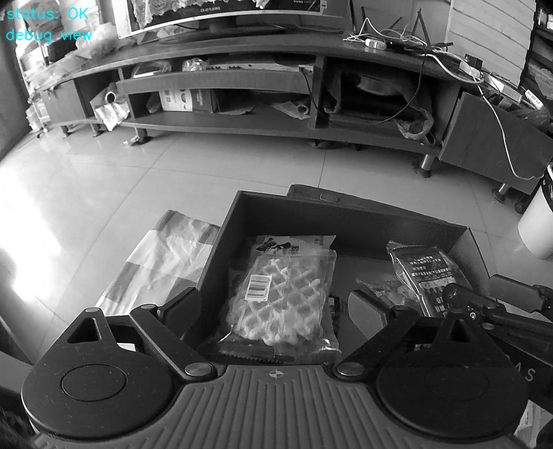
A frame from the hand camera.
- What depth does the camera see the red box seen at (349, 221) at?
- Relative to the camera, the red box seen at (349, 221) sits at a depth of 27.1 cm.
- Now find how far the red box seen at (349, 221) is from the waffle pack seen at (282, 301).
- The segment joining the waffle pack seen at (282, 301) and the red box seen at (349, 221) has a length of 12.8 cm.
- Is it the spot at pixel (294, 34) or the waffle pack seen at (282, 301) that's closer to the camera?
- Of the waffle pack seen at (282, 301) and the spot at pixel (294, 34), the one nearer the lens is the waffle pack seen at (282, 301).
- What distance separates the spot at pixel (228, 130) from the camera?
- The spot at pixel (228, 130) sits 75.1 cm from the camera.
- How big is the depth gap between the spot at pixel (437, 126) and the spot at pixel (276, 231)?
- The difference in camera distance, the spot at pixel (437, 126) minus the spot at pixel (276, 231), is 36.0 cm.
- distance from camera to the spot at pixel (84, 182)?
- From the viewpoint of this photo, the spot at pixel (84, 182) is 81.3 cm away.
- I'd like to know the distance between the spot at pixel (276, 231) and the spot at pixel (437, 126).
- The straight-line distance between the spot at pixel (276, 231) and the spot at pixel (437, 126) is 71.2 cm.
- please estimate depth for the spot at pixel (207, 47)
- Relative to the camera, the spot at pixel (207, 47) sits at a depth of 55.7 cm.
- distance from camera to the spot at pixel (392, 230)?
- The range from the camera to the spot at pixel (392, 230) is 26.9 cm.
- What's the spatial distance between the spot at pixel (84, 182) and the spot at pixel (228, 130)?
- The spot at pixel (84, 182) and the spot at pixel (228, 130) are 63.4 cm apart.
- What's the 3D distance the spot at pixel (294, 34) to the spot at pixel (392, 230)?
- The straight-line distance between the spot at pixel (294, 34) and the spot at pixel (392, 230) is 71.9 cm.
